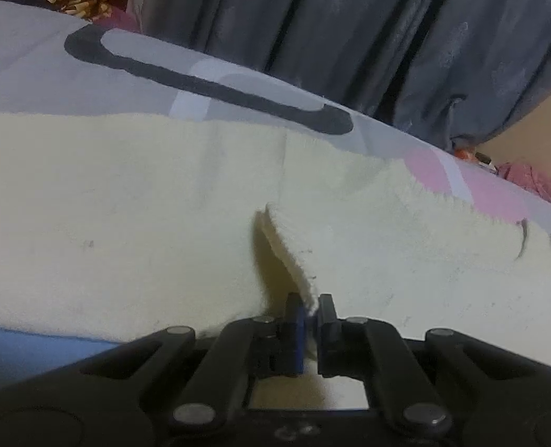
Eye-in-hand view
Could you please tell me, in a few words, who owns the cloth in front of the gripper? Sorry, the photo can't tell.
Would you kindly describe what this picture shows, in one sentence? A black gripper is holding a raised fold of cream-coloured cloth, which lies on a patterned surface with dark grey draped fabric behind it.
How far into the scene is the point at [277, 30], counting from the camera? A rough figure will do. The camera is 1012 millimeters from the point at [277, 30].
distance camera the point at [230, 133]
A rough figure will do. The camera is 239 millimeters from the point at [230, 133].
Looking at this photo, is the point seen at [84, 221] or the point seen at [6, 75] farther from where the picture was taken? The more distant is the point seen at [6, 75].
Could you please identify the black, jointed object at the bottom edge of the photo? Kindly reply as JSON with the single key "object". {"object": "gripper"}
